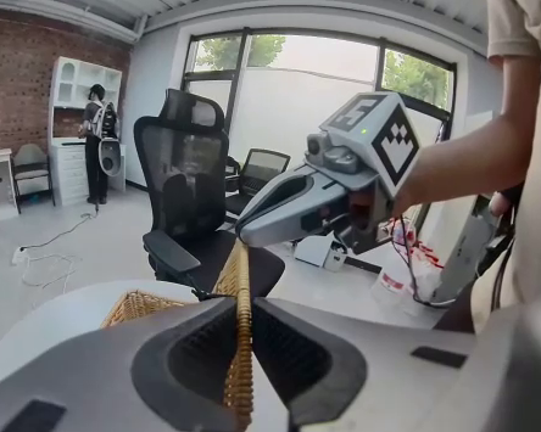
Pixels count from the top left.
- How far does the camera sit from the point at <185, 123>?
Options: 135 centimeters | 73 centimeters
- 73 centimeters
- So how far away from us is the black office chair at <183, 197> in this picture?
Options: 81 centimeters | 167 centimeters | 19 centimeters | 39 centimeters
- 81 centimeters
- From where this photo was taken, how far away is the point at <129, 231>?
Options: 155 centimeters | 46 centimeters | 284 centimeters | 84 centimeters
- 155 centimeters
- the point at <355, 63> further from lens than the point at <157, 77>
Options: Yes | No
- No
- Which is nearer in depth, the point at <194, 208> or the point at <135, 170>?
Options: the point at <135, 170> | the point at <194, 208>
- the point at <194, 208>
- Based on this photo, what's the distance between the black office chair at <183, 197> and the point at <194, 208>?
Options: 9 centimeters | 5 centimeters
- 9 centimeters
- Give me the depth of the point at <308, 279>.
Options: 166 centimeters | 313 centimeters
- 166 centimeters
